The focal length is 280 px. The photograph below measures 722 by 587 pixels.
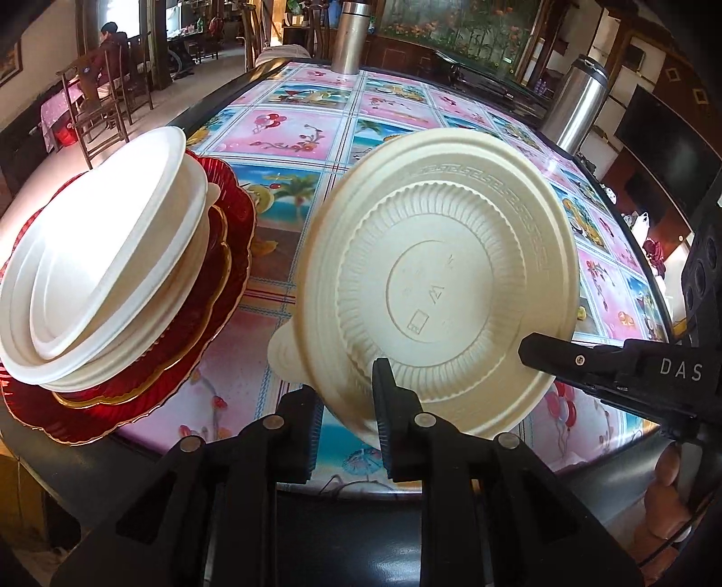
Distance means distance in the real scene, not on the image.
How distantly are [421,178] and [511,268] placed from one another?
0.246 ft

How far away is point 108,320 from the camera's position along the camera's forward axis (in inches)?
2.51

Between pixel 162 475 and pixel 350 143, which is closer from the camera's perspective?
pixel 162 475

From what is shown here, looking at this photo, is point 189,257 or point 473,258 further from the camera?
point 473,258

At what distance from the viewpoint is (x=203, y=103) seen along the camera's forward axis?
31.7 cm

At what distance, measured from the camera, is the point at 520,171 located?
0.352 feet

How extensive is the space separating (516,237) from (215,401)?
181mm

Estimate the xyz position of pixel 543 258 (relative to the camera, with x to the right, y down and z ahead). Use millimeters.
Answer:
(110, -21, 127)

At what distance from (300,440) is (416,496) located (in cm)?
8.5

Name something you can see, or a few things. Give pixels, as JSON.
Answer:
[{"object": "stacked white plates", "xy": [104, 271]}]

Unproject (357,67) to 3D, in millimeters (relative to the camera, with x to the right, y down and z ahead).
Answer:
(22, -508, 467)

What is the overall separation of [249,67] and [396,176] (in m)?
3.648

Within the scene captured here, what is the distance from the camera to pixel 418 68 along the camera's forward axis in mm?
2142

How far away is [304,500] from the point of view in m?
0.104

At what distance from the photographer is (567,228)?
11.3cm

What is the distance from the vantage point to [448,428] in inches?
2.75

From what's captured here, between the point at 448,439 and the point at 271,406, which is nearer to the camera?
the point at 448,439

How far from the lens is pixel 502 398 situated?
0.126 meters
